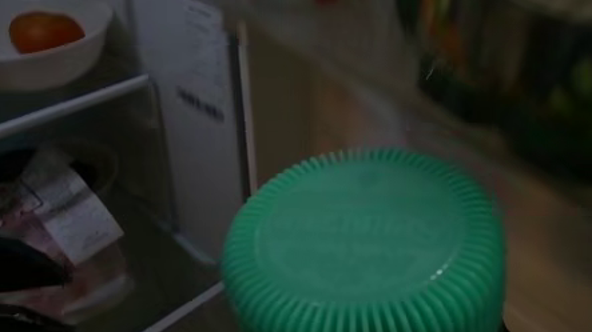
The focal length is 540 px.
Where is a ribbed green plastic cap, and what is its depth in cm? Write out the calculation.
Position in the image: (364, 260)
Edges: (226, 288), (503, 288)
Size in the image = 503 - 226 = 277 px
Physical size: about 3.2 cm
Depth = focal length * physical size / size in the image = 540 * 3.2 / 277 = 6.2 cm
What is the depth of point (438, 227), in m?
0.06
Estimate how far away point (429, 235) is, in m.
0.06
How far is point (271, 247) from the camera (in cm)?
6.3
